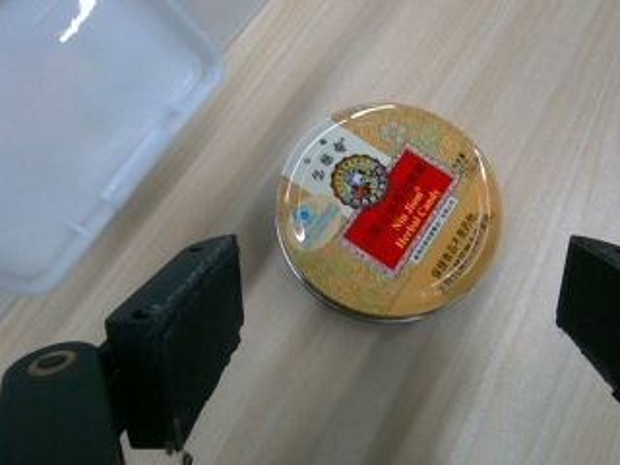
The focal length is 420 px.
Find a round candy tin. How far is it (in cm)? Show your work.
Location: (388, 210)
Endpoints: (278, 213), (500, 213)
Size in the image = 500 - 278 = 222 px
Physical size ≈ 6.9 cm
Depth = focal length × physical size / size in the image = 420 × 6.9 / 222 = 13.1 cm
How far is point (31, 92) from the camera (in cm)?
8.4
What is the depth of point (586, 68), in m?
0.182
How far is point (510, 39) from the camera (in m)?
0.183
